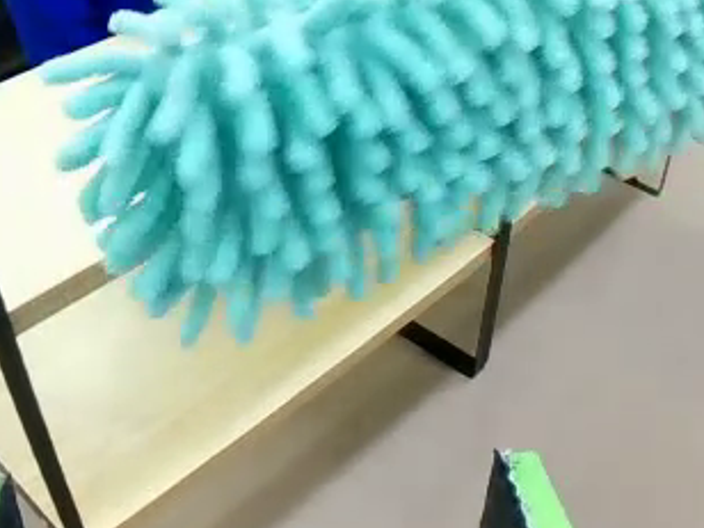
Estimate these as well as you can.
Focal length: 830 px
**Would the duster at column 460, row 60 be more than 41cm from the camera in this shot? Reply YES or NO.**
NO

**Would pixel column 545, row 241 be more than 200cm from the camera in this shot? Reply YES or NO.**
NO

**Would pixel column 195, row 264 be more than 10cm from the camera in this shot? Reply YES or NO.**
YES

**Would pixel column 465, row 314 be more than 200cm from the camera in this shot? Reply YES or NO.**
NO

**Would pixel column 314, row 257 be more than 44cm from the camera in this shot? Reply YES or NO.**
NO

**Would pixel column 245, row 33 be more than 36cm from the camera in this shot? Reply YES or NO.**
NO

